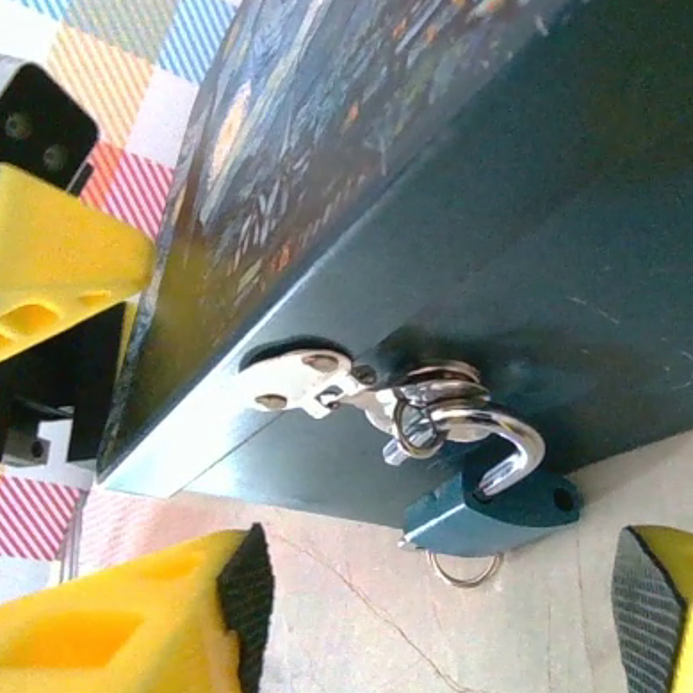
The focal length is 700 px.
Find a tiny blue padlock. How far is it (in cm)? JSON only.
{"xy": [449, 521], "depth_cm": 12.5}
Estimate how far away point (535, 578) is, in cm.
13.6
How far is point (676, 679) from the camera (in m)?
0.071
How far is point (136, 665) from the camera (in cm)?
6.0
